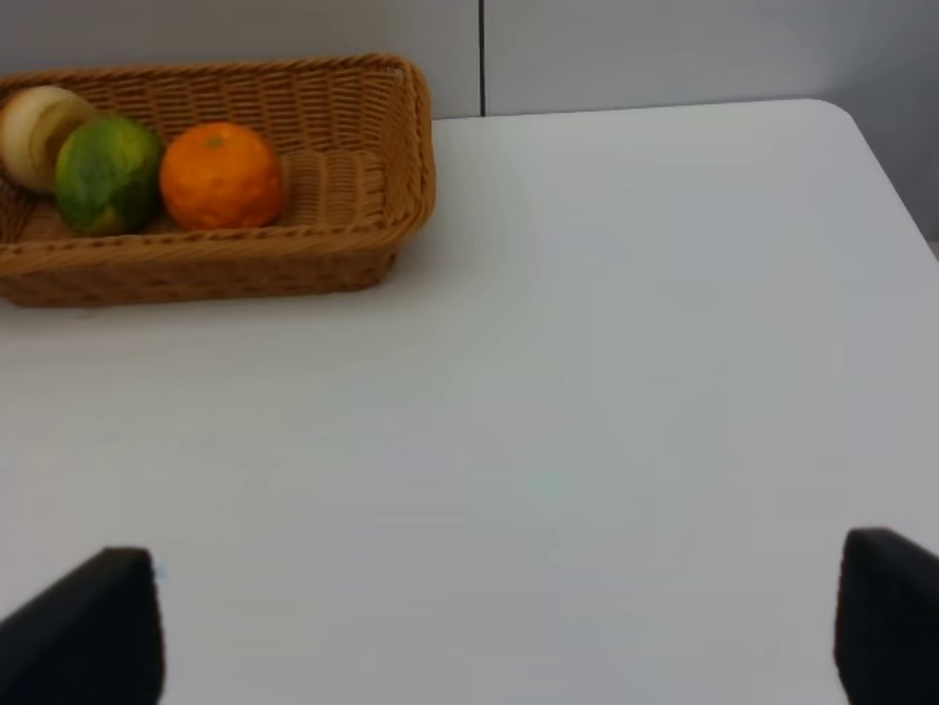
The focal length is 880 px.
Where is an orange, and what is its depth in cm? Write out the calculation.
Location: (220, 172)
Edges: (160, 175), (282, 175)
Size in the image = 282 - 160 = 122 px
Actual size ≈ 7.2 cm
Distance = focal length × actual size / size in the image = 880 × 7.2 / 122 = 51.9 cm
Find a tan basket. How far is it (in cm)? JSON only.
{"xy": [346, 121], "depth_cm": 61.9}
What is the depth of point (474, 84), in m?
0.65
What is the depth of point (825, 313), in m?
0.52
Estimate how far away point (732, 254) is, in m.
0.56
